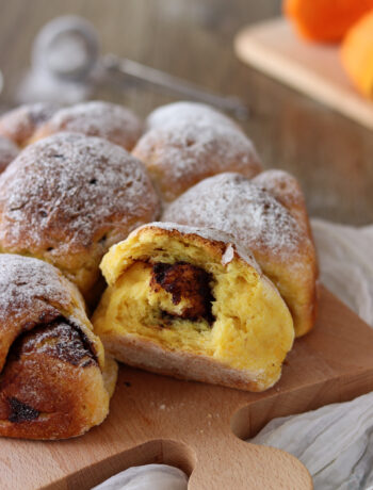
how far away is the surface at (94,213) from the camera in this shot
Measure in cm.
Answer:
44.5 centimetres
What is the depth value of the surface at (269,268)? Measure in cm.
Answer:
43.9 centimetres
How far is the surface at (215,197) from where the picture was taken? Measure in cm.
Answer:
45.2 centimetres
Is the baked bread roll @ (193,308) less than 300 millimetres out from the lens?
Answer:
No
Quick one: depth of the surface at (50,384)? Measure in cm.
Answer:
39.7 centimetres
